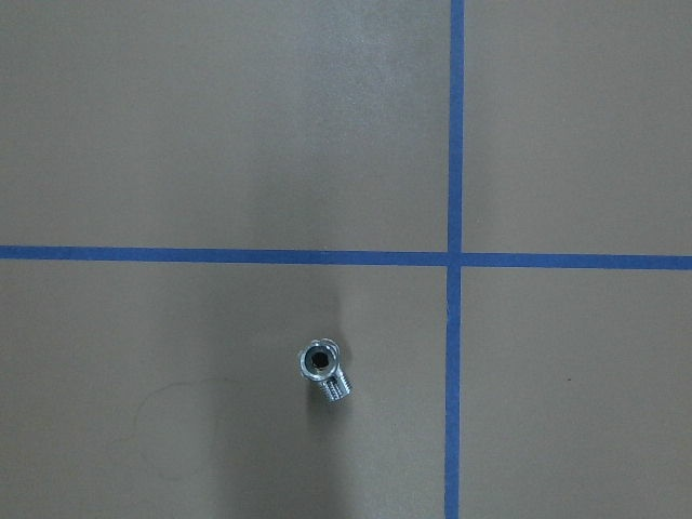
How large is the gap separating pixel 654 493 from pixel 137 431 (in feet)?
1.204

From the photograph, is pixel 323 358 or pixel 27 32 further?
pixel 27 32

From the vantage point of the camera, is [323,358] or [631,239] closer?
[323,358]

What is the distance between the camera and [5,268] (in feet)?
1.211

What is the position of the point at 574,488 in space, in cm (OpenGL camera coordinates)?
(15.9, -16.1, -34.7)

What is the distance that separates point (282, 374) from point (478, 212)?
0.183 meters

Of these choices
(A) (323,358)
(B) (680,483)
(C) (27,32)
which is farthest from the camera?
(C) (27,32)

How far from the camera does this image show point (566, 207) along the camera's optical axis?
0.357 metres

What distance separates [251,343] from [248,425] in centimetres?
5.8

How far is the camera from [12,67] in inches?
14.84

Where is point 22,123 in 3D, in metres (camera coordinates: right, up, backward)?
(-0.244, 0.101, -0.374)

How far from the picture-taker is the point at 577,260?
0.354m

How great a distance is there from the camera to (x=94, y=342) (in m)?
0.364

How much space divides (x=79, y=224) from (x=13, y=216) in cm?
5.1

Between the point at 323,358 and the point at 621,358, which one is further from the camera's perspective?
the point at 621,358

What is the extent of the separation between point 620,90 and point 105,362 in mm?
422

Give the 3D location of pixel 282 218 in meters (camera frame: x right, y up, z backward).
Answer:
(-0.046, 0.028, -0.364)

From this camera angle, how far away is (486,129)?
36.2 centimetres

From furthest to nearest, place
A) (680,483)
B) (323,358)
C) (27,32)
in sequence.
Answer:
1. (27,32)
2. (680,483)
3. (323,358)

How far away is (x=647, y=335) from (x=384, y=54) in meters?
0.276

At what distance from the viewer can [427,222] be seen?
360mm

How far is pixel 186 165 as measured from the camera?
368mm

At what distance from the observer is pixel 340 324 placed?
358mm
